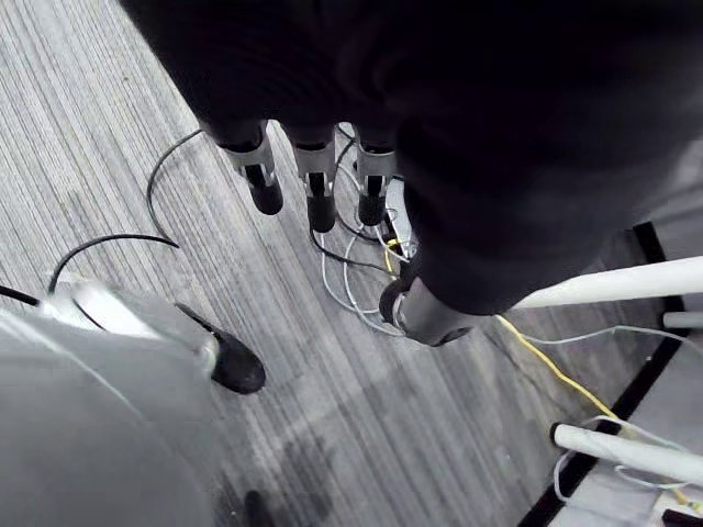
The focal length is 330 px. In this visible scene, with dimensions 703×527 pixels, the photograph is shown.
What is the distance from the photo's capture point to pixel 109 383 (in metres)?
0.172

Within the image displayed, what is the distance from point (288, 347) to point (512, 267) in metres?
0.591

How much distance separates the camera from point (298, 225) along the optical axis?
2.191 ft

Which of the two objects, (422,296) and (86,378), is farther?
(86,378)

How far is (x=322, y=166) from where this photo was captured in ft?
0.492

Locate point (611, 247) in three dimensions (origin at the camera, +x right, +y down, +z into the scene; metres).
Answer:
(0.859, -0.101, 1.130)

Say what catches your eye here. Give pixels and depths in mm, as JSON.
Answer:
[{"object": "floor", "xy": [132, 132], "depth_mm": 579}]

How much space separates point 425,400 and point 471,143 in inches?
29.72

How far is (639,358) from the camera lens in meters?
1.151

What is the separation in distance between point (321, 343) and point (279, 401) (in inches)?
5.01

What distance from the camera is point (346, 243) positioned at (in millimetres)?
708

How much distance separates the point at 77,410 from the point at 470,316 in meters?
0.171

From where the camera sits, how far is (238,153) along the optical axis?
12.4 cm

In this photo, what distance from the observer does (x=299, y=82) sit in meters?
0.064

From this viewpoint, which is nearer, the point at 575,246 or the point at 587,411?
the point at 575,246

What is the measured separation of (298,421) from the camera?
603 millimetres

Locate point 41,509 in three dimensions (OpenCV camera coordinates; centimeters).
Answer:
(-11.1, 8.1, 11.3)

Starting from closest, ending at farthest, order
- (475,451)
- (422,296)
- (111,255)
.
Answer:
(422,296) < (111,255) < (475,451)
